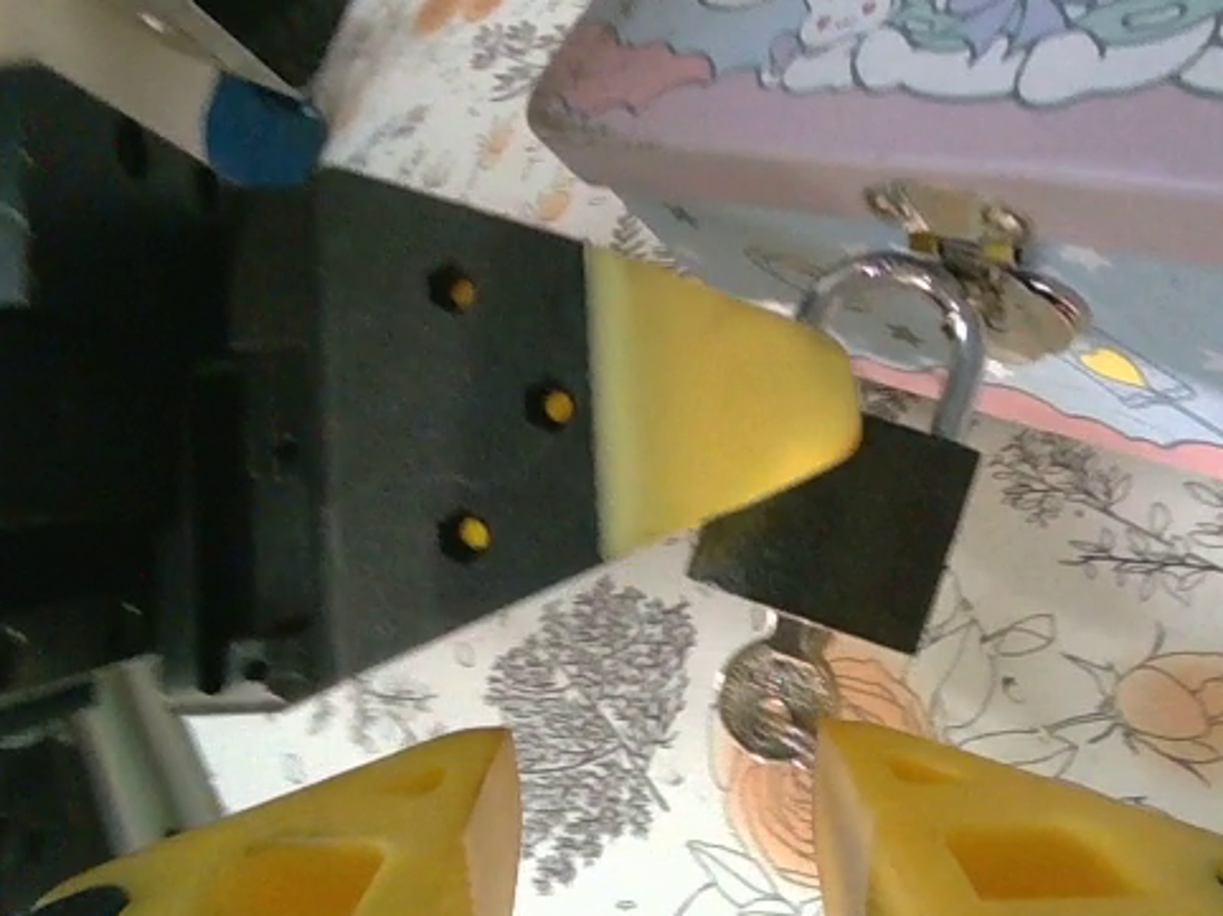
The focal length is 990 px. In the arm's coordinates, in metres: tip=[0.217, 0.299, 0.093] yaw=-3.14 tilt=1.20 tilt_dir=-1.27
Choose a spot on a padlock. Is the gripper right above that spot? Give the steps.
Padlock: at (846, 551)
Going straight down, the gripper lands at: (997, 905)
Gap right in the image ~ 0.008 m (as if seen from straight overhead; perspective puts the point's pixel left of the landing spot)
Gap up in the image ~ 0.033 m
Image right, in the arm's axes = (cos(yaw), sin(yaw)) = (cos(-3.14), sin(-3.14)) = (-1.000, -0.002)
Image up, in the arm's axes = (-sin(yaw), cos(yaw)) = (0.002, -1.000)
Move = gap right * image right + gap up * image up = 0.008 * (-1.000, -0.002) + 0.033 * (0.002, -1.000) = (-0.008, -0.033) m
New position = tip + move = (0.217, 0.299) + (-0.008, -0.033) = (0.209, 0.266) m
Distance to move = sqrt((-0.008)**2 + (-0.033)**2) = 0.034 m
Lined up (within 0.02 m)? 0.034 >= 0.02, so no
